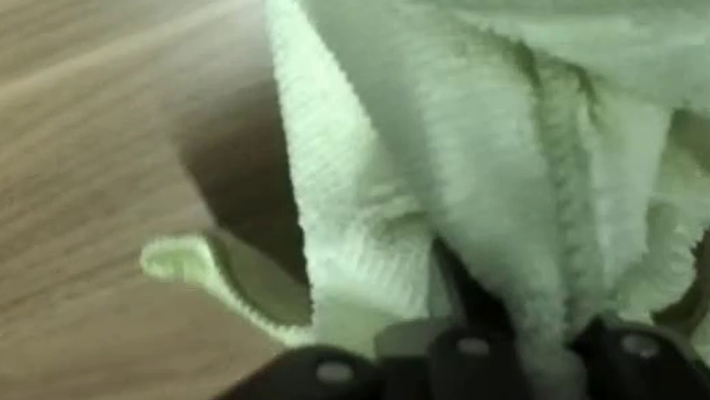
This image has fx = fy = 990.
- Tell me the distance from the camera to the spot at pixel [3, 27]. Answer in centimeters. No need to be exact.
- about 26 centimeters
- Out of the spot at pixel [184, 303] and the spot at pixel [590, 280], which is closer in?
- the spot at pixel [590, 280]
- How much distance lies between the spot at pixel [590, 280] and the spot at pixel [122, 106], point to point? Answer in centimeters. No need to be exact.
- about 16 centimeters
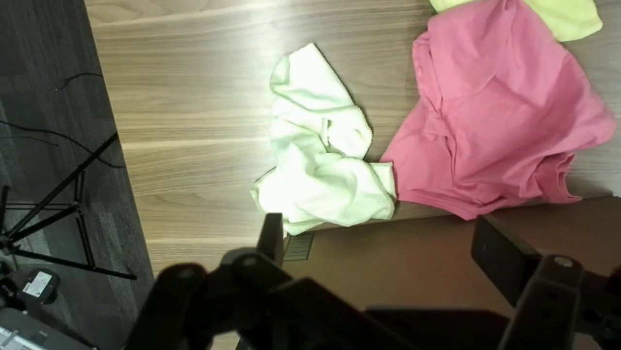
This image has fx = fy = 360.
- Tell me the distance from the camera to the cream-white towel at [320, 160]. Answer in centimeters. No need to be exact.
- about 47 centimeters
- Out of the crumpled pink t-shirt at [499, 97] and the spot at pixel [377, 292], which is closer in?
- the spot at pixel [377, 292]
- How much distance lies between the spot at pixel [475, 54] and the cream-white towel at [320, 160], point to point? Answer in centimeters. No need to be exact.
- about 22 centimeters
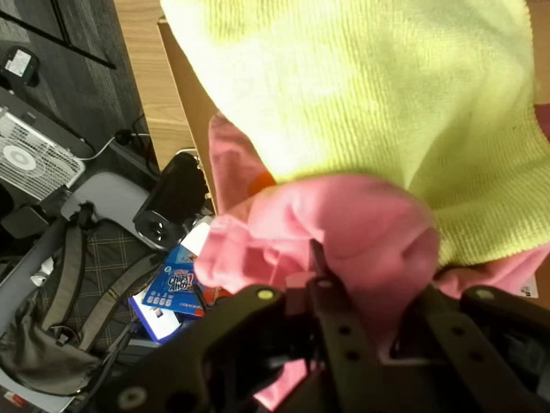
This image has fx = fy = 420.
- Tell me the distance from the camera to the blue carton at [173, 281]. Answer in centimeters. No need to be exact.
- about 88 centimeters
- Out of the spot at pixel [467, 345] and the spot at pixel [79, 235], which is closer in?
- the spot at pixel [467, 345]
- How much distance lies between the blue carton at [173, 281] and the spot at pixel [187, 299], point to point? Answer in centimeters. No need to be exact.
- about 6 centimeters
